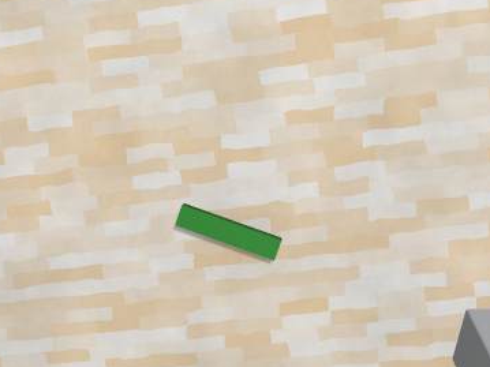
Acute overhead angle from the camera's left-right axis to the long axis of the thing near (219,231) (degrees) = 19°
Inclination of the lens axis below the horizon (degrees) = 84°
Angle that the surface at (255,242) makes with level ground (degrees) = 0°
